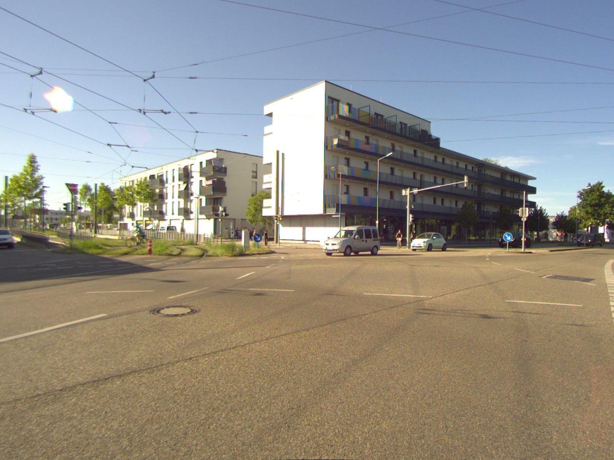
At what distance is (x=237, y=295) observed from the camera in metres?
7.53

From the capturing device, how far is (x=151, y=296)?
24.5 feet

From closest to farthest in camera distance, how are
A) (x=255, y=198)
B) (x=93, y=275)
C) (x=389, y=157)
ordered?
(x=93, y=275) < (x=389, y=157) < (x=255, y=198)

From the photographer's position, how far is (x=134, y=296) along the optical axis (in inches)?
291

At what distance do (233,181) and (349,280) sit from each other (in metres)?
52.9

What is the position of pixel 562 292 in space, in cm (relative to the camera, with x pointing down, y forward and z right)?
(140, 866, 600)

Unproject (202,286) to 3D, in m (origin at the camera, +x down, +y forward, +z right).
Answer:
(1.24, 8.77, -2.41)

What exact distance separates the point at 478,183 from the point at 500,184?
478 cm

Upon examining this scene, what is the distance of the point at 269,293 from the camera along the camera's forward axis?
785 centimetres

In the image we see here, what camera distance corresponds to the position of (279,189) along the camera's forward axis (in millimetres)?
44368

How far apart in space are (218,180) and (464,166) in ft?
128

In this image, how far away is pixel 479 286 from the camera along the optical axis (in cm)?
930

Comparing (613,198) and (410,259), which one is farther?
(613,198)

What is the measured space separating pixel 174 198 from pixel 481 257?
61115 millimetres

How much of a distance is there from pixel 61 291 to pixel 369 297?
6788mm

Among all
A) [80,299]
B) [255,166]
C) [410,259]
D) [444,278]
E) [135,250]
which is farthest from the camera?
[255,166]

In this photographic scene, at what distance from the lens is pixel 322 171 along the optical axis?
39.1 m

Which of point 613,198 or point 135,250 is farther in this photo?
point 613,198

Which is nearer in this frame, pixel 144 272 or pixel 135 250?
pixel 144 272

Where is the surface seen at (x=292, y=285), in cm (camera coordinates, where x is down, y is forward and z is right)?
(123, 865, -33)

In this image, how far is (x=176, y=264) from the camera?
15.4 metres

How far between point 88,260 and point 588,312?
1757 cm

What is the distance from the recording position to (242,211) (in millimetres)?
61524
